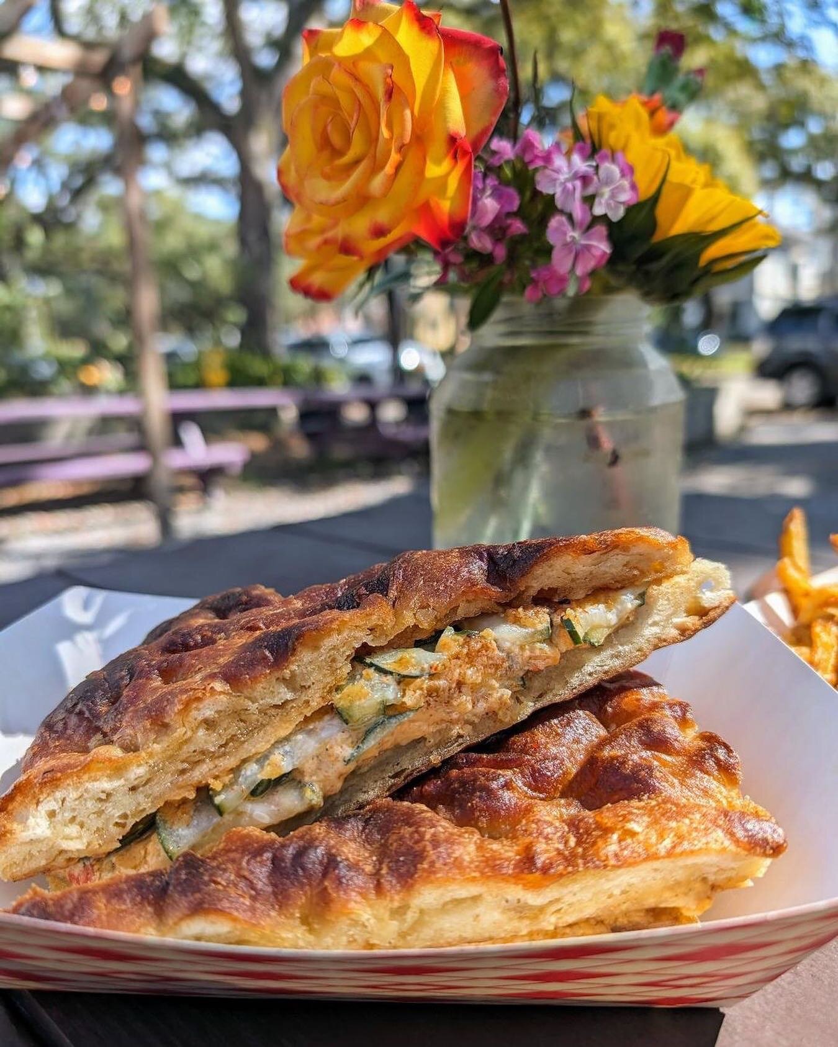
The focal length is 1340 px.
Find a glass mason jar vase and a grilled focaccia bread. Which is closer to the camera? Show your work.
Glass mason jar vase: at (556, 426), depth ≈ 42.8 cm
Grilled focaccia bread: at (479, 846), depth ≈ 29.5 cm
Depths: 29.5 < 42.8
Closer to the camera: grilled focaccia bread
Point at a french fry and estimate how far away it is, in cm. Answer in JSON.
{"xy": [796, 540], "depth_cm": 43.1}
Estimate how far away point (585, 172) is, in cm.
38.8
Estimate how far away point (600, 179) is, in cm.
38.8
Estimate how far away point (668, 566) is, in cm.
34.9
